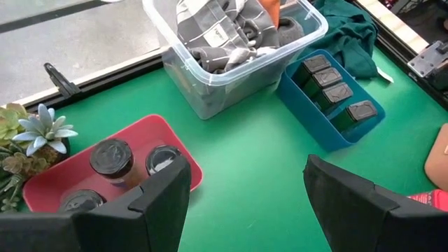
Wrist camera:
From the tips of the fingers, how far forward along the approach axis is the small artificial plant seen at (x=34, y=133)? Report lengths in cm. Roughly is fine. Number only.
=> 15
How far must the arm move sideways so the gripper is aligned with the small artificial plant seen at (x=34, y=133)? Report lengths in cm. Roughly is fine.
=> 24 to the left
